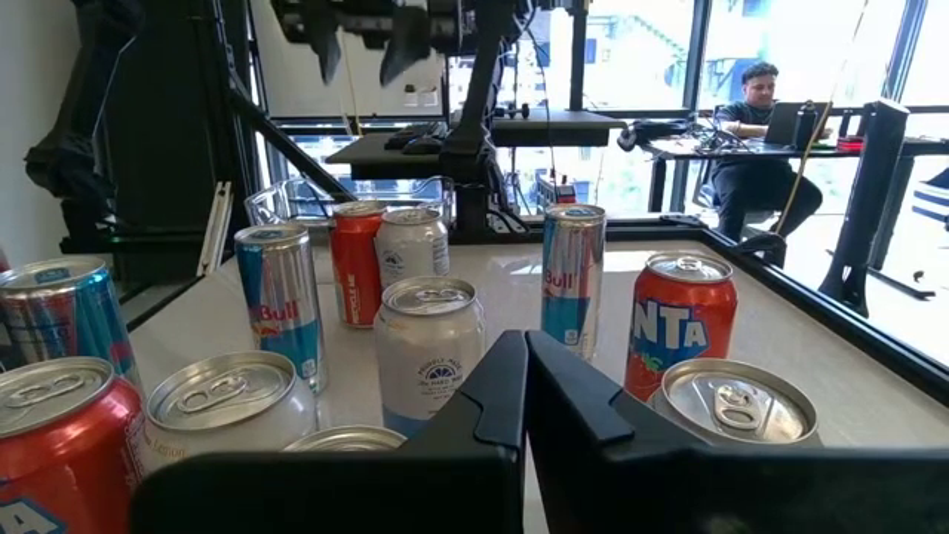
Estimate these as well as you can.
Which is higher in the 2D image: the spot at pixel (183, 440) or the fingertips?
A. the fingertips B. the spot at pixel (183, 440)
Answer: A
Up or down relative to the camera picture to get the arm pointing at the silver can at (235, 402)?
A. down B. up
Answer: A
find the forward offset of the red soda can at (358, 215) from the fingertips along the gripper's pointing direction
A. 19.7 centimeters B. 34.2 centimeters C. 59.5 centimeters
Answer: B
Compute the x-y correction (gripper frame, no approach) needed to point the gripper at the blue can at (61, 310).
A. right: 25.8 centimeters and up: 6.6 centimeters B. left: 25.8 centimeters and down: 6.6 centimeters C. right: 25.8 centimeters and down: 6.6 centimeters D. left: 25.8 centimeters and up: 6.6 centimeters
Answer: B
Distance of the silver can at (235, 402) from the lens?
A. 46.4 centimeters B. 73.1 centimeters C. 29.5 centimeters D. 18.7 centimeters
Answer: D
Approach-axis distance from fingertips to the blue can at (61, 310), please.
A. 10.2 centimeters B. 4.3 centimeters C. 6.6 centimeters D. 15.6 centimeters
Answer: D
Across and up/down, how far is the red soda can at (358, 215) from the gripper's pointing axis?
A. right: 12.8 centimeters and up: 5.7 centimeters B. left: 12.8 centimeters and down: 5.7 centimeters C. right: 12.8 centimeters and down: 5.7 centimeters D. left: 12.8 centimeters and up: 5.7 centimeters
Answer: B
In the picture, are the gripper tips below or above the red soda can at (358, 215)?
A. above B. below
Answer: B
